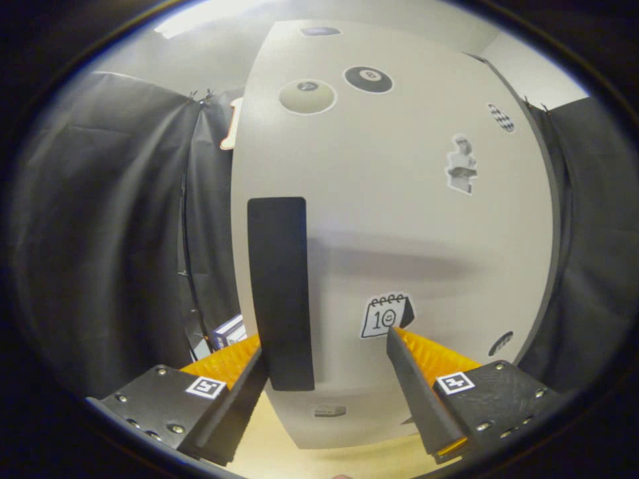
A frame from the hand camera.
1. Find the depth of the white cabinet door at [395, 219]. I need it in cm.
About 13.6 cm.
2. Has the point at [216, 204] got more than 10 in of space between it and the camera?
Yes.
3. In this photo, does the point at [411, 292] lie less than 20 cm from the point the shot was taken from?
Yes.
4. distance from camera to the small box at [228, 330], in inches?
About 20.4 in.
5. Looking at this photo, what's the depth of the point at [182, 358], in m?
About 0.687 m.
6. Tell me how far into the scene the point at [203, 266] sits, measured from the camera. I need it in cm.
About 77.4 cm.
